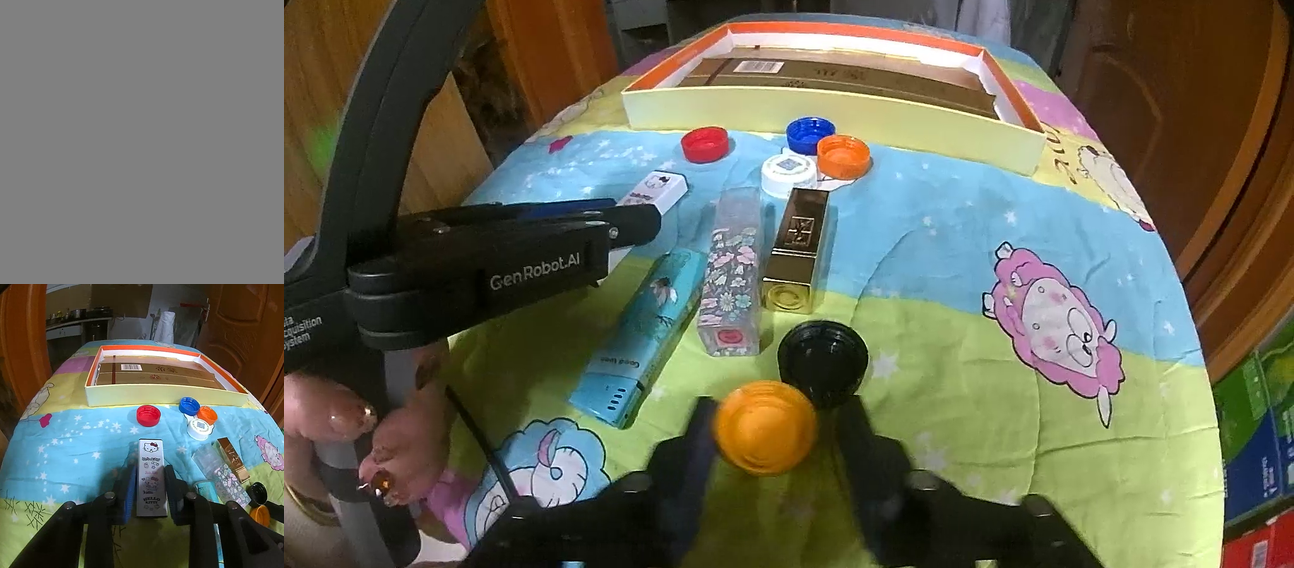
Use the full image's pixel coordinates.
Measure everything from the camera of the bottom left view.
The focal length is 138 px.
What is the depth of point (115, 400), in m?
0.178
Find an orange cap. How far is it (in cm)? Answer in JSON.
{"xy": [207, 415], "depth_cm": 19.0}
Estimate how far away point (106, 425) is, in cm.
16.0
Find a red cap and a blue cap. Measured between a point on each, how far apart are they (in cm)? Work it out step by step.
Red cap: pixel (148, 415), depth ≈ 17.2 cm
Blue cap: pixel (189, 405), depth ≈ 19.7 cm
Offset across the image ≈ 6.4 cm
Depth offset = 19.7 - 17.2 = 2.5 cm
Distance = √(offset across the image² + depth offset²) = √(6.4² + 2.5²) = 6.9 cm
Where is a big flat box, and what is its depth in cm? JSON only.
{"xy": [164, 396], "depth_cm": 19.2}
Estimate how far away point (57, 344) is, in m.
1.215
